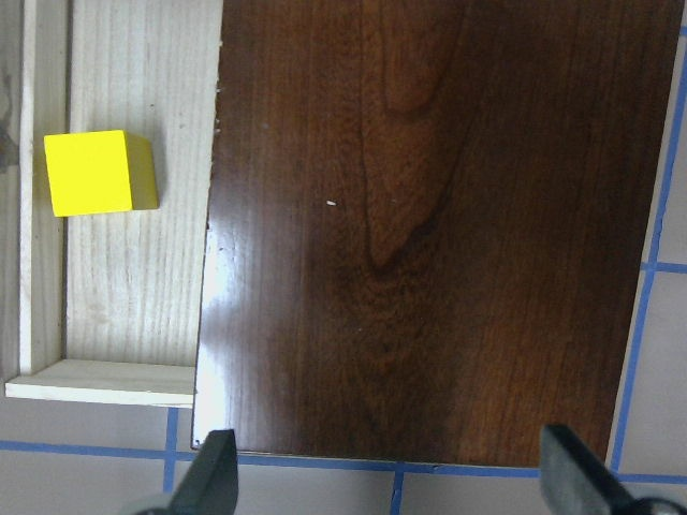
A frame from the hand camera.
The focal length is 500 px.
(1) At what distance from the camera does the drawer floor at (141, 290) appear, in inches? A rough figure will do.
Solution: roughly 14 inches
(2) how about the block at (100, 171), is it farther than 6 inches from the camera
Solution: yes
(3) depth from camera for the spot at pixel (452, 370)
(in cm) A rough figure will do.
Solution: roughly 29 centimeters
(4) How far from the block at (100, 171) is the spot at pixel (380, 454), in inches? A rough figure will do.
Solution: roughly 9 inches
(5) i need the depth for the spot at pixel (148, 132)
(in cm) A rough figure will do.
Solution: roughly 35 centimeters
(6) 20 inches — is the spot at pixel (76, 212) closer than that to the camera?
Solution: yes
